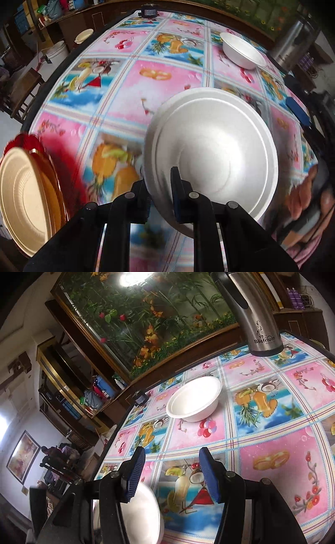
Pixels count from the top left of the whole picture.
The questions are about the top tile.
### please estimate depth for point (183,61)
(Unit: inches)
Around 8.6 inches.

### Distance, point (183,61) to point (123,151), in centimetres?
roughly 20.0 centimetres

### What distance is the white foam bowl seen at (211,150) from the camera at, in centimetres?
I'd say 14.9 centimetres.

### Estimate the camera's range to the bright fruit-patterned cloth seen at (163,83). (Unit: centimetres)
That's 19.3 centimetres.

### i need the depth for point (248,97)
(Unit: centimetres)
20.0 centimetres or so.

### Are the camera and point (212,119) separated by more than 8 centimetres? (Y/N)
Y

